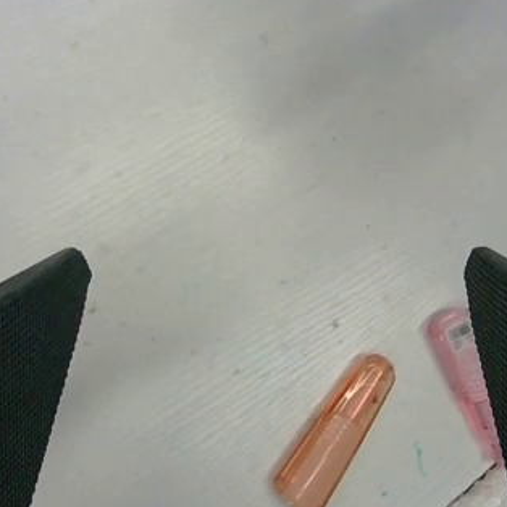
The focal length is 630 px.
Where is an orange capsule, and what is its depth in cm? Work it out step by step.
Location: (310, 475)
Opposite edges: (291, 504), (387, 360)
Size in the image = √((387 − 291)² + (504 − 360)²) = 173 px
True size ≈ 8.3 cm
Depth = focal length × true size / size in the image = 630 × 8.3 / 173 = 30.2 cm
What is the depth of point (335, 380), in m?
0.325
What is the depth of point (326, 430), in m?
0.308
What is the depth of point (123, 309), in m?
0.302
